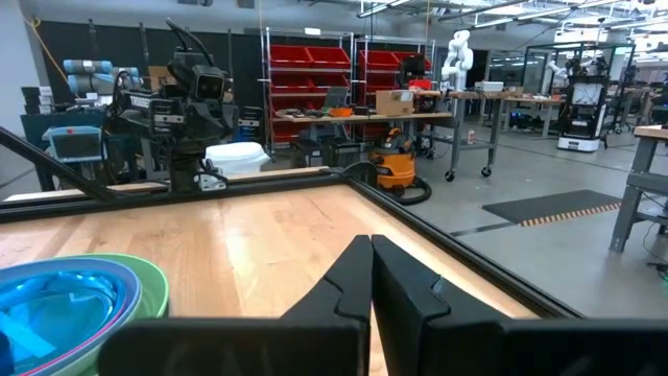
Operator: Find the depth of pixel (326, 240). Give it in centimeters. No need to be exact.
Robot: About 54 cm
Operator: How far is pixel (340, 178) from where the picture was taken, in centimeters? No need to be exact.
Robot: About 84 cm
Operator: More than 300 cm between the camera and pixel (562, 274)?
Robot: Nope
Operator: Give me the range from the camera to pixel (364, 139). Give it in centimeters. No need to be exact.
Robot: About 383 cm
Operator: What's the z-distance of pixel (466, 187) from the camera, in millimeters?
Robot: About 3742 mm
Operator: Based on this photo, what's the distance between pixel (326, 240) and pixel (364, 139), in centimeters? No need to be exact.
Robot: About 337 cm
